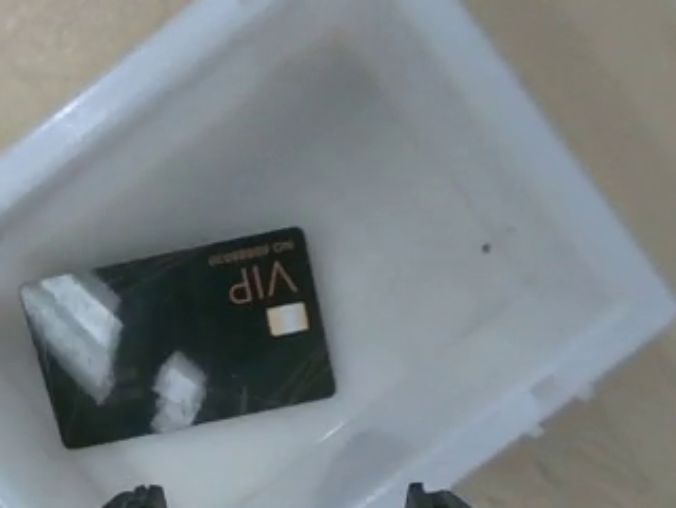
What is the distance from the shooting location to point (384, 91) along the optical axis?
0.915ft

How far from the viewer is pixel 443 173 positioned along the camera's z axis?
0.921ft

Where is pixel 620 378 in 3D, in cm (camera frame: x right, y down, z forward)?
(8.8, 3.9, 28.7)

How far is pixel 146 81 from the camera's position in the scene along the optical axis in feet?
0.66

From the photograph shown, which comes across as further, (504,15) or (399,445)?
(504,15)

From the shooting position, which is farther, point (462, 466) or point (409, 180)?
point (409, 180)

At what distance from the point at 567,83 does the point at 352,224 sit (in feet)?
0.26

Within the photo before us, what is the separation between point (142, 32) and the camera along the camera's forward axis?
279 mm

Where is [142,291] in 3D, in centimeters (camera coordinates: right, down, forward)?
(-5.9, 1.2, 27.4)

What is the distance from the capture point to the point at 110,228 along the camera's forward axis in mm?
276

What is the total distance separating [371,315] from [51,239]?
0.328ft

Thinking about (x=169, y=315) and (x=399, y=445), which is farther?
(x=169, y=315)

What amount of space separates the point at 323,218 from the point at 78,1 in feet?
0.33

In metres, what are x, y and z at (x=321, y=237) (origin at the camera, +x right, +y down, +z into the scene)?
(-0.006, -0.005, 0.279)

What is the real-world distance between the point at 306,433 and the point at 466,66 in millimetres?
128

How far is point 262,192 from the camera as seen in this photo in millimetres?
278

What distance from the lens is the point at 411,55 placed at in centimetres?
21.3

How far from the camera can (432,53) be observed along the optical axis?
0.675 feet

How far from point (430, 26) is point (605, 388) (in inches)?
5.46

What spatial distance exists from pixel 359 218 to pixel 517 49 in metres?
0.07

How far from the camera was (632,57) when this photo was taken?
0.29 m
